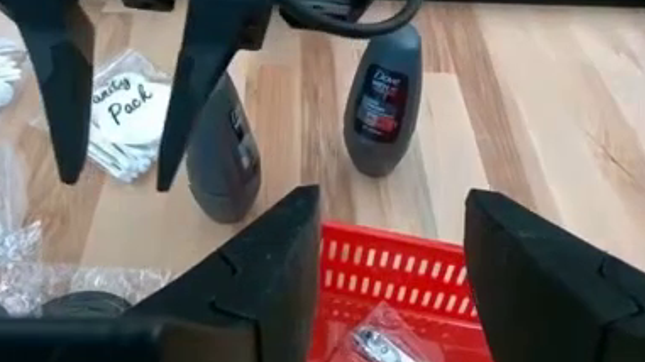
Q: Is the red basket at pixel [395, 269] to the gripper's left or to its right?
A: right
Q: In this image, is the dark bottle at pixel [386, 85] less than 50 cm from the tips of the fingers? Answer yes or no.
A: Yes
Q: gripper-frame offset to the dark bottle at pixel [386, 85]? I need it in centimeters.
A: 1.6 right, 4.5 down, 22.0 forward
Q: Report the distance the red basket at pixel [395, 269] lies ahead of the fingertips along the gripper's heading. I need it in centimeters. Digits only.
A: 15.2
